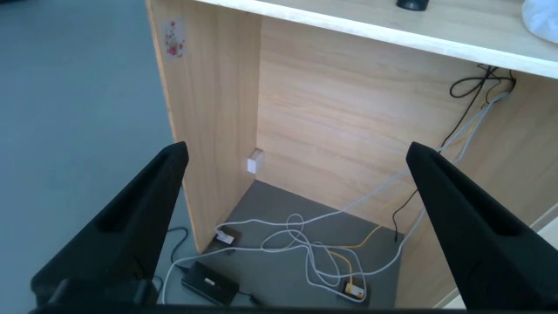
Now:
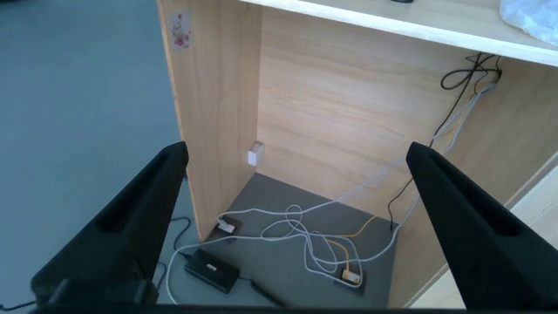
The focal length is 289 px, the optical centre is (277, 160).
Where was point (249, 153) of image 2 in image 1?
[249, 161]
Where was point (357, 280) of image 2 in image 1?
[360, 294]
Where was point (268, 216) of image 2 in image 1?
[268, 227]
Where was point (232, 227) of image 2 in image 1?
[231, 238]
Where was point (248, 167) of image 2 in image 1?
[247, 175]
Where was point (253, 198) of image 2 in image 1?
[253, 207]
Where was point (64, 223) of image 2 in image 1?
[58, 233]
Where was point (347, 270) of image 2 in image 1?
[350, 284]
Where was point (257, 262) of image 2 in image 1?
[257, 275]
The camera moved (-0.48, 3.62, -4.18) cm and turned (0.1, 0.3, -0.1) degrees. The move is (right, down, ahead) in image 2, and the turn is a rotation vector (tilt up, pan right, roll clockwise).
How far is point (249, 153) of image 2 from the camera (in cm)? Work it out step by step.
Same point in image 1: (249, 161)
Lens distortion: small
With the camera's turn undone = (249, 161) rotated by (-0.1, -0.3, 0.1) degrees = (247, 161)
Shift in y = 161 − 153 = 8 px, too small to triangulate
Depth ≈ 126.7 cm
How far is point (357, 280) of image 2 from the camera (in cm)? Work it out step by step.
Same point in image 1: (360, 294)
Lens distortion: small
With the camera's turn undone = (360, 294) rotated by (-0.1, -0.3, 0.1) degrees = (358, 295)
Shift in y = 295 − 280 = 15 px
Pixels from centre = 295 − 160 = 135 px
Depth = (focal length × move down − pixels from centre × move ahead) ÷ shift = (289 × 3.62 − 135 × (-4.18)) ÷ 15 = (1046.18 − (-564.3)) ÷ 15 = 1610.48 ÷ 15 = 107.4 cm
